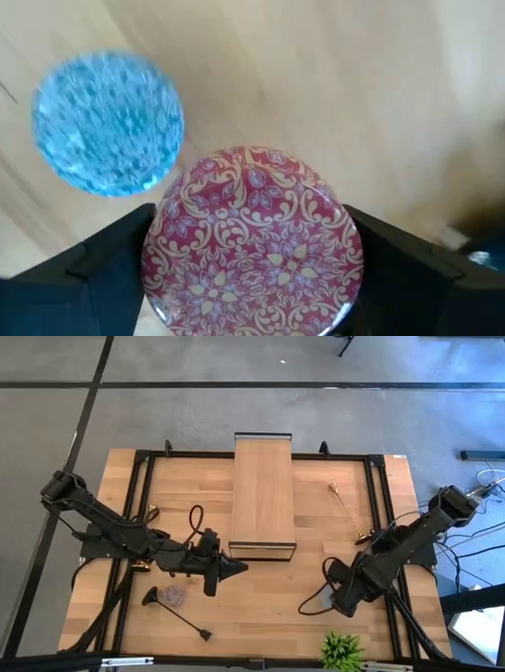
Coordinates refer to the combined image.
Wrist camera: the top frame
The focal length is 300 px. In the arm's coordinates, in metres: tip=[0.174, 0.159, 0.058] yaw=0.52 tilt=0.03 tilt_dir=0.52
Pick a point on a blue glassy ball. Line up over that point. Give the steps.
Blue glassy ball: at (106, 124)
Going straight down, the gripper lands at: (250, 218)
Offset right in the image ≈ -0.055 m
Offset up in the image ≈ 0.029 m
Image right, in the arm's axes = (cos(yaw), sin(yaw)) = (cos(0.52), sin(0.52)) = (0.868, 0.497)
Image up, in the arm's axes = (-sin(yaw), cos(yaw)) = (-0.497, 0.868)
Move = offset right × image right + offset up × image up = -0.055 × (0.868, 0.497) + 0.029 × (-0.497, 0.868) = (-0.062, -0.002) m
New position = tip + move = (0.174, 0.159) + (-0.062, -0.002) = (0.112, 0.157) m
Distance to move = √((-0.062)² + (-0.002)²) = 0.062 m
Already lined up (within 0.02 m)? 0.062 ≥ 0.02, so no
